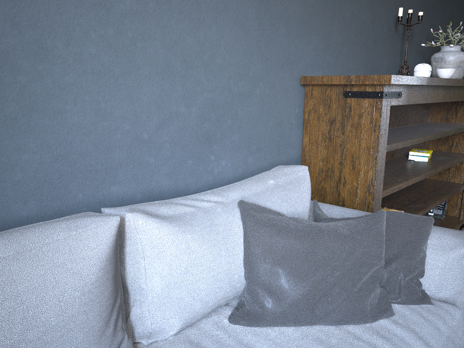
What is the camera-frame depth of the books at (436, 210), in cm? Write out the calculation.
Opposite edges: (425, 215), (447, 201)
Physical span across the line of sight ≈ 21.1 cm
Span in pixels = √((447 − 425)² + (215 − 201)²) = 26 px
Focal length ≈ 400 px
Depth = focal length × physical span / span in pixels = 400 × 21.1 / 26 = 324.6 cm
